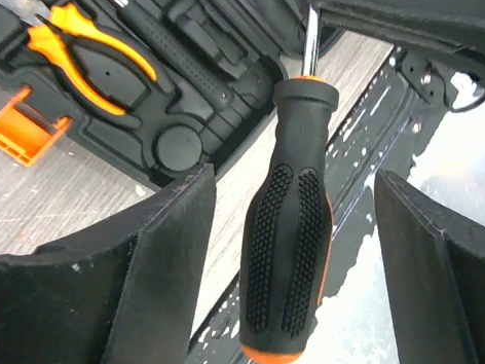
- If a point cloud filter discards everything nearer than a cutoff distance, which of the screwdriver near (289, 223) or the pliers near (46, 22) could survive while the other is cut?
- the pliers
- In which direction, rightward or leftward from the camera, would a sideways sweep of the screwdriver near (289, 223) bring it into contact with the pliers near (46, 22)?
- leftward
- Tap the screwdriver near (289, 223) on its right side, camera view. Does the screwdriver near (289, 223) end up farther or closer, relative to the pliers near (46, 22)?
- closer
